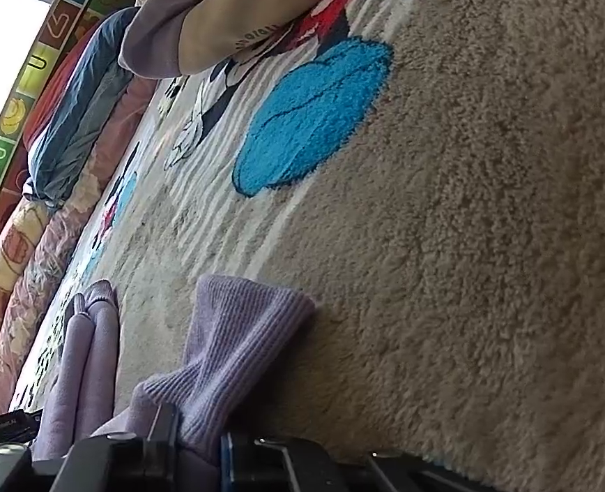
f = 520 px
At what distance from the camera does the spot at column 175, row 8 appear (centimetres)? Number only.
34.5
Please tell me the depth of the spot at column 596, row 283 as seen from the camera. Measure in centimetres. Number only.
7.3
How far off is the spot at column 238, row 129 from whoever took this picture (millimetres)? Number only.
298
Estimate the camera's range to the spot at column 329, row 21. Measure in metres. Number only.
0.248
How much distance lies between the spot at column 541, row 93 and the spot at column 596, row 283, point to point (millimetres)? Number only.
45
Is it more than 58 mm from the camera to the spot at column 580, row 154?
Yes.
